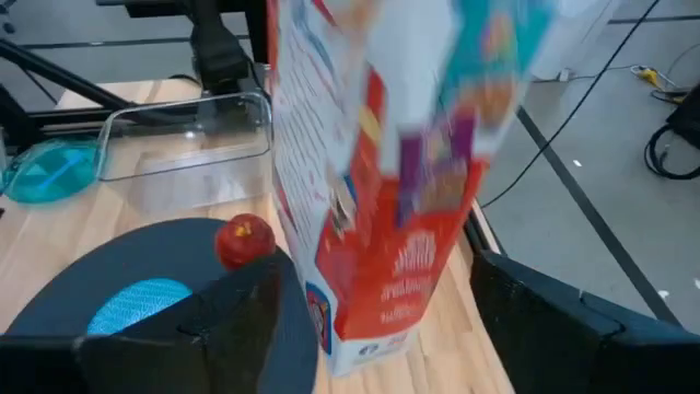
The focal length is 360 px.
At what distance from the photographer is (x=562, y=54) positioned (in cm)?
226.4

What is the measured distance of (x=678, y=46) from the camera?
8.601 ft

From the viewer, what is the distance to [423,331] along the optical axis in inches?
17.81

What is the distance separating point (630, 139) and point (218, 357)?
2.528 metres

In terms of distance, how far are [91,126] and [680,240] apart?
2.178m

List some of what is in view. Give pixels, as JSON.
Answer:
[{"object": "box", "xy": [372, 187]}]

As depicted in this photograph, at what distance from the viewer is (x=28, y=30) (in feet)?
8.315

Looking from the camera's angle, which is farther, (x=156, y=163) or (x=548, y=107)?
(x=548, y=107)

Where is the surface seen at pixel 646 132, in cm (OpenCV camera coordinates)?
(171.7, -37.7, 200.8)

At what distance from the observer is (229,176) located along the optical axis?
20.73 inches

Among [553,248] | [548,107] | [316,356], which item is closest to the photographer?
[316,356]

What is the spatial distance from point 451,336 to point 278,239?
27.5 centimetres

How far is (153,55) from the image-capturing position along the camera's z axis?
242.0 centimetres

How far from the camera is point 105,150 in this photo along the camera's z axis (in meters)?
0.504

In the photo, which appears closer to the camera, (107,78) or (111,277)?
(111,277)

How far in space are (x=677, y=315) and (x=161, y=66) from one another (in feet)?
9.820

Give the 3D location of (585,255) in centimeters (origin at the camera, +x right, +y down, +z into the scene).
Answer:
(101.5, 24.0, 149.5)

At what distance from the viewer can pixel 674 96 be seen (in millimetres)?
2217
